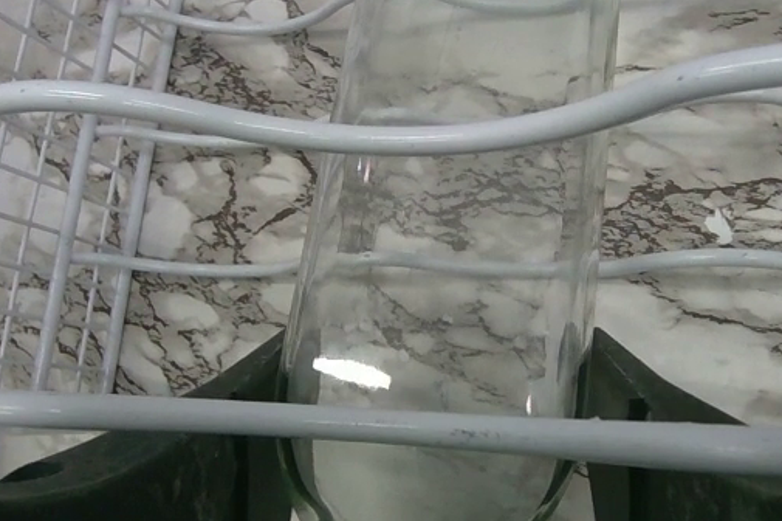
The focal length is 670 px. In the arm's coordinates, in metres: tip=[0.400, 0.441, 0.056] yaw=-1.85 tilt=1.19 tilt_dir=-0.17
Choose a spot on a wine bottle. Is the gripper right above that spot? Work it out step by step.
Wine bottle: at (445, 270)
Going straight down, the gripper lands at: (446, 344)
Error right in the picture ≈ 0.012 m
Error up in the picture ≈ 0.005 m
Picture right, in the arm's axes = (cos(yaw), sin(yaw)) = (cos(-1.85), sin(-1.85)) = (-0.276, -0.961)
Picture up, in the arm's axes = (-sin(yaw), cos(yaw)) = (0.961, -0.276)
Move = error right · picture right + error up · picture up = 0.012 · (-0.276, -0.961) + 0.005 · (0.961, -0.276) = (0.001, -0.013) m
Target = tip + move = (0.400, 0.441) + (0.001, -0.013) = (0.401, 0.428) m
Length of the move = √(0.001² + (-0.013)²) = 0.013 m
Lined up (within 0.02 m)? 0.013 < 0.02, so yes
